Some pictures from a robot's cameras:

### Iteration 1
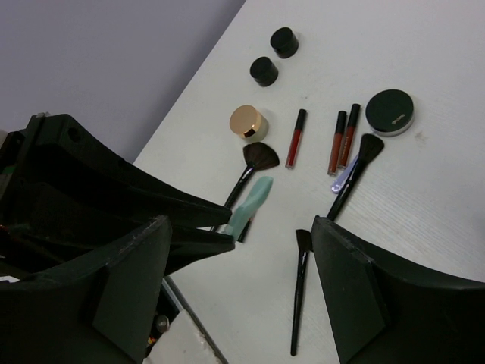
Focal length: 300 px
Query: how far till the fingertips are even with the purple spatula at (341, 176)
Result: 215 mm
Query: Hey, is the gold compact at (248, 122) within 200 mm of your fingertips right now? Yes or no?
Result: no

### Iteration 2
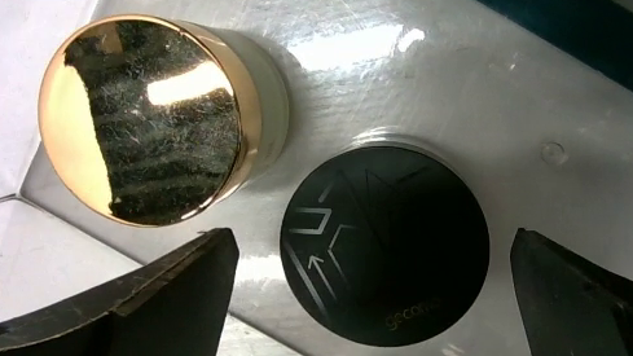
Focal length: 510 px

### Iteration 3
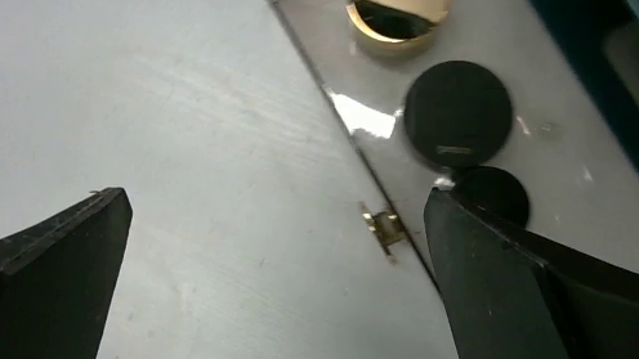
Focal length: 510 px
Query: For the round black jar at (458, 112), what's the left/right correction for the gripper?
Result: 103 mm right
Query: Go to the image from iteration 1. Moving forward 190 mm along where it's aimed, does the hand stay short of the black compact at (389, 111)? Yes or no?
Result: yes
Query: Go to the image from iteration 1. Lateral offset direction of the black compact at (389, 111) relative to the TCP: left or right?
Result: right
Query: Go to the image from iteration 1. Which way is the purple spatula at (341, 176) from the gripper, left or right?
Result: right
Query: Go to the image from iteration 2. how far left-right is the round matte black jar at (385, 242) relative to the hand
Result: 4 mm right
